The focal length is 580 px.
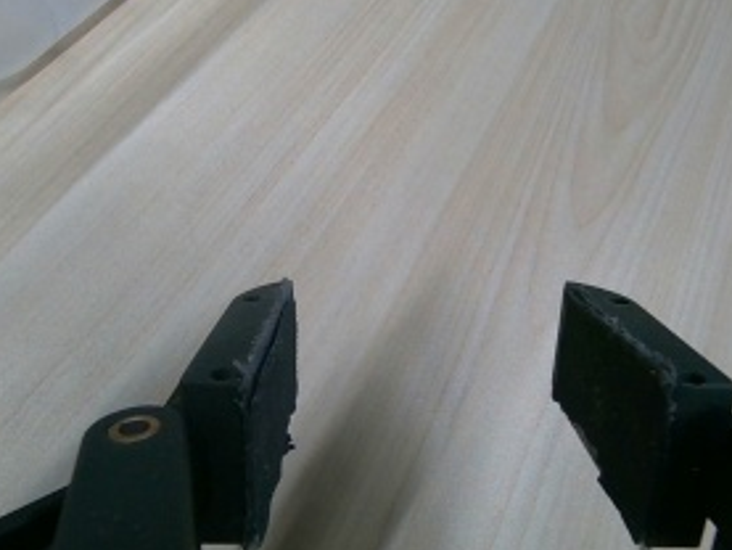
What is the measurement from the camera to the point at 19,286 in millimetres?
129

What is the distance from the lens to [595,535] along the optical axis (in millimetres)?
133

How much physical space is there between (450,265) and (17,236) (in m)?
0.11

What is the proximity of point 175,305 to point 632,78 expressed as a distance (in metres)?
0.17

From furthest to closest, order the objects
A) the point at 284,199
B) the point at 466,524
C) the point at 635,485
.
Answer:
the point at 284,199 > the point at 466,524 > the point at 635,485

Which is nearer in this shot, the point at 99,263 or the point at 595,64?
the point at 99,263

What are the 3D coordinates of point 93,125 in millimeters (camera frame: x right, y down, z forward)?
(-70, -38, 150)

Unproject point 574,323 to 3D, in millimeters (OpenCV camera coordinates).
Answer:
(31, 7, 85)

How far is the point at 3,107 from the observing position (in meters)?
0.15

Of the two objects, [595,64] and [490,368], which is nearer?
[490,368]

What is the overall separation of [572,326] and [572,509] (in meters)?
0.07

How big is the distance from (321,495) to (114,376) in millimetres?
52

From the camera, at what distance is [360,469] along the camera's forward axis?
12.8cm

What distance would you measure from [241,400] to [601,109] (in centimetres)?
17.1

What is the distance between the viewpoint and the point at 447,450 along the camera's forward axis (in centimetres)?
13.4

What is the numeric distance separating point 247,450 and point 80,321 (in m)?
0.08

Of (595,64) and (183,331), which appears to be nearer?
(183,331)

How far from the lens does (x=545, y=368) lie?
14.9 cm

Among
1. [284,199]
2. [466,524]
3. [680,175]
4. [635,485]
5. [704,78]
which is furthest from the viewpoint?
[704,78]

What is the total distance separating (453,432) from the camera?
0.14 meters

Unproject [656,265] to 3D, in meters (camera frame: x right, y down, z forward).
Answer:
(0.088, -0.003, 0.171)

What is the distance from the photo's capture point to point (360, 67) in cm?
17.8

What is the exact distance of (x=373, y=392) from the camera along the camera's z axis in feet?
0.45
